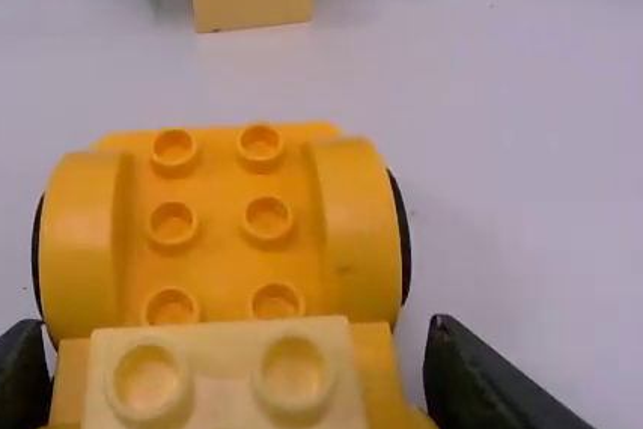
Tell me the distance from the camera to the pale yellow block located at (225, 414). I need it in cm.
Answer: About 6.7cm
